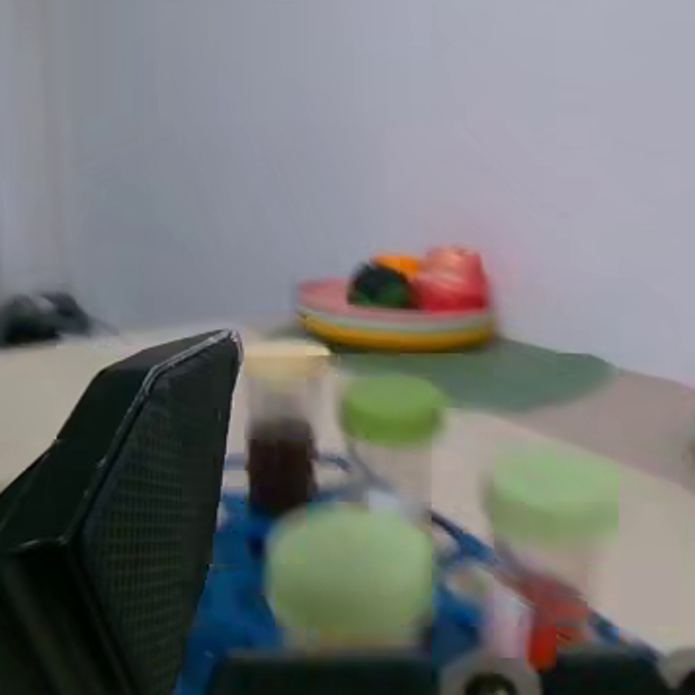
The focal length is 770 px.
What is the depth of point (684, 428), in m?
0.550
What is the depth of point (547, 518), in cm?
17.8
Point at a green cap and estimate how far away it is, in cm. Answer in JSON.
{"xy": [385, 408], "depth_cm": 22.3}
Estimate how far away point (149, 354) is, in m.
0.085
